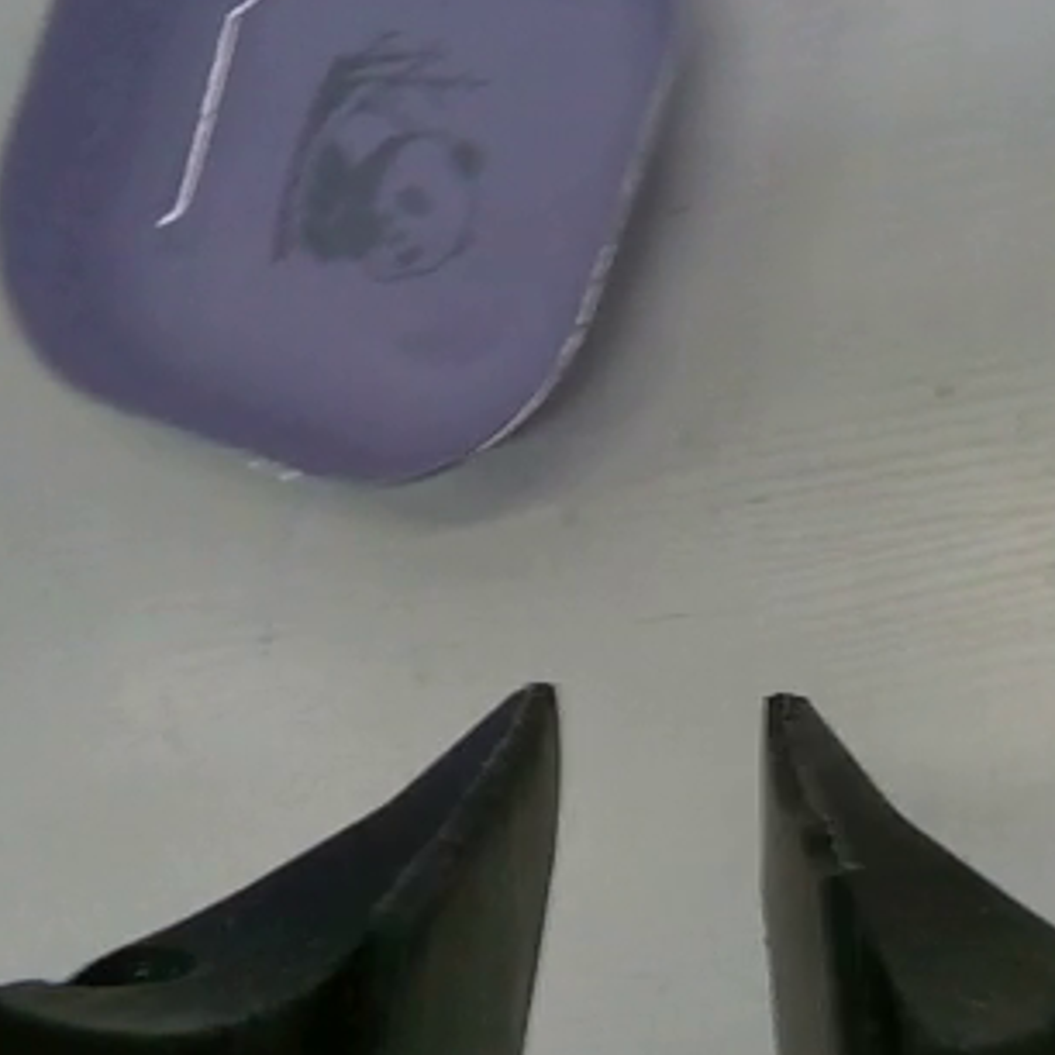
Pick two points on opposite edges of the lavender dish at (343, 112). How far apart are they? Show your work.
Real span ≈ 13.2 cm
Edges: (52, 9), (627, 201)
Span in the image = √((627 − 52)² + (201 − 9)²) = 606 px
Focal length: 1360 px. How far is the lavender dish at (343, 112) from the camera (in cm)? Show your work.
Depth = focal length × real span ÷ span in the image = 1360 × 13.2 ÷ 606 = 29.6 cm
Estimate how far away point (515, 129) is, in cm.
29.5
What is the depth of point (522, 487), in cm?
29.1
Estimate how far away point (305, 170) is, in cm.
30.9
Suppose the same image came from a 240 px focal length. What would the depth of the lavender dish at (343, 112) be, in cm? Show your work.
Depth = focal length × real span ÷ span in the image = 240 × 13.2 ÷ 606 = 5.2 cm
